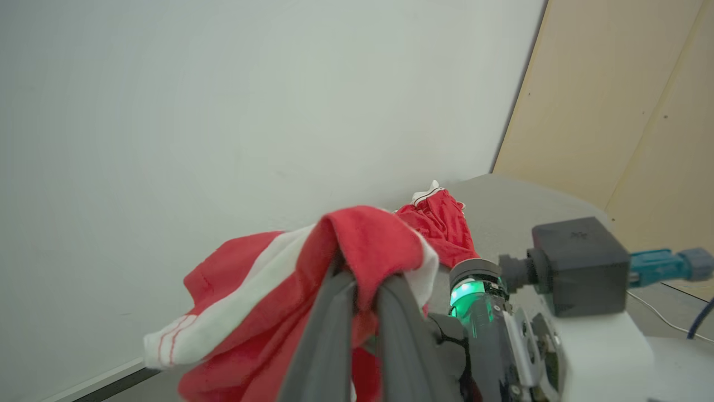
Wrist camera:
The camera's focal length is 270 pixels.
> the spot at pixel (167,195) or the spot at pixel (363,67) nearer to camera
the spot at pixel (167,195)
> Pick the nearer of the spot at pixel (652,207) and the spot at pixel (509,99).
the spot at pixel (652,207)
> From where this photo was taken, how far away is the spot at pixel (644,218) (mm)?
1016 millimeters
